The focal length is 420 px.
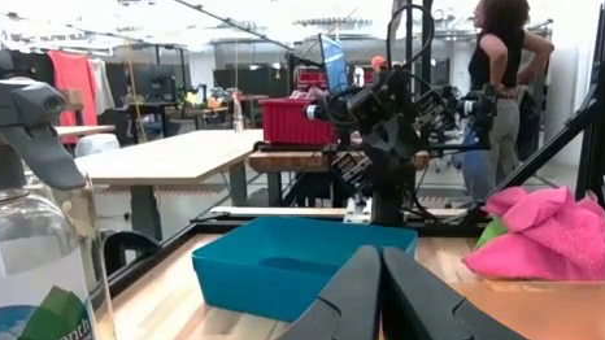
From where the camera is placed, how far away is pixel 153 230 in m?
1.84

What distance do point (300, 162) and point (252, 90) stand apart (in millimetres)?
3591

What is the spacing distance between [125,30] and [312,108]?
15.042ft

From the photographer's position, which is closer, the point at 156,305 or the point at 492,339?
the point at 492,339

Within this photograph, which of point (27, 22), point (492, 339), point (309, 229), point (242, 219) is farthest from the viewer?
point (27, 22)

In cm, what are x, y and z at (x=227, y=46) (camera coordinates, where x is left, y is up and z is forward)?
(94.0, 158.4, 560.7)

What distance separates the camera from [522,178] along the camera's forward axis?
0.70m

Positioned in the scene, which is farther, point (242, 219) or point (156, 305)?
point (242, 219)

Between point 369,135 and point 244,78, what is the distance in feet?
16.00

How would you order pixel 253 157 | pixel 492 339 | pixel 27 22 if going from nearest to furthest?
pixel 492 339 < pixel 253 157 < pixel 27 22

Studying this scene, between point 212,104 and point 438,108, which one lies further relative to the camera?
point 212,104

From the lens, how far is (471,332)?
0.06 metres

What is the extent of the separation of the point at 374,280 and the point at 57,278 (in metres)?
0.23

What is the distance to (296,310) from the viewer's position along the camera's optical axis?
459 millimetres

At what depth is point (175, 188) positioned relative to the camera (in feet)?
5.05

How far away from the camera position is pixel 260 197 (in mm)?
2663

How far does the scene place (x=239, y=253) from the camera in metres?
0.62

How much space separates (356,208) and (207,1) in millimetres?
5274

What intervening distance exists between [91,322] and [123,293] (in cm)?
33.5

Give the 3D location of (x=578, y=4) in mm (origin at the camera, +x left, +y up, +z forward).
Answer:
(-3148, 1897, 4583)

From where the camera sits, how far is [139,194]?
180.4cm

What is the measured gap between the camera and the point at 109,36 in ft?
17.99

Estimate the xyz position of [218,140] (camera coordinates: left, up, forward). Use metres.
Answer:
(0.491, 0.170, 2.581)
